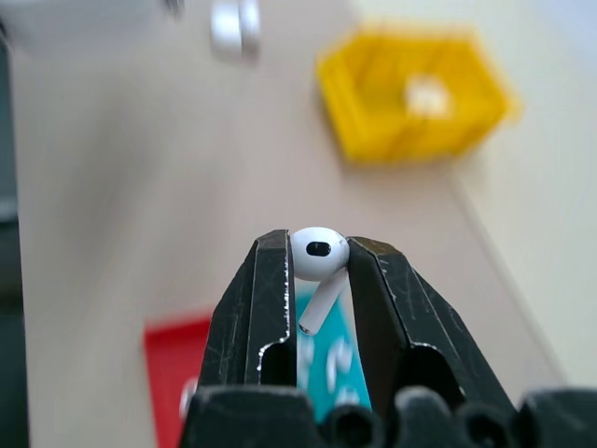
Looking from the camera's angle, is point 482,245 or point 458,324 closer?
point 458,324

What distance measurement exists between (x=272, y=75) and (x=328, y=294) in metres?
0.314

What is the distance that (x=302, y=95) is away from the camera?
0.366 metres

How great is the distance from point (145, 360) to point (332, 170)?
0.705ft

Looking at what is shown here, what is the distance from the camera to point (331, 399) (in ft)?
0.807

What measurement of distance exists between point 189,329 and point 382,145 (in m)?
0.226

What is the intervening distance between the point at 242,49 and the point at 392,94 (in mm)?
165

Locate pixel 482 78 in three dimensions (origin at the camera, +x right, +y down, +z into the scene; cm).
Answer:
(18.9, -14.4, 36.2)

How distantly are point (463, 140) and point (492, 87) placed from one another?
5.6 cm

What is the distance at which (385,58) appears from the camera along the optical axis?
0.378 m

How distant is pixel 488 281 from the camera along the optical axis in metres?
0.330

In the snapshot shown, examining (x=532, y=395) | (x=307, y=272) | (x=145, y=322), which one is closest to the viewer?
(x=532, y=395)

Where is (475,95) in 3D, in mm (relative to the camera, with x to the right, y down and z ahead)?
(186, -130, 371)

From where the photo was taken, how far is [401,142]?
34.0 cm

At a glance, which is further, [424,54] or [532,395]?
[424,54]

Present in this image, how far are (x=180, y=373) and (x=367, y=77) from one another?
0.333 meters

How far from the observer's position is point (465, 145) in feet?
1.261

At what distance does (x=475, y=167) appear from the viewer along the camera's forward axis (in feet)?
1.263

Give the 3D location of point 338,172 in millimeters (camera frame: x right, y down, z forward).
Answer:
(41, -46, 337)

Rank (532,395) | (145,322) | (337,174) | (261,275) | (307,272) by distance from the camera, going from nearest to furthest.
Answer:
(532,395) → (261,275) → (307,272) → (145,322) → (337,174)

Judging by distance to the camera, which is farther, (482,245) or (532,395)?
(482,245)

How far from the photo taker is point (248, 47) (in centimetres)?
37.9

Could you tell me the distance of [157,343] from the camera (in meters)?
0.237
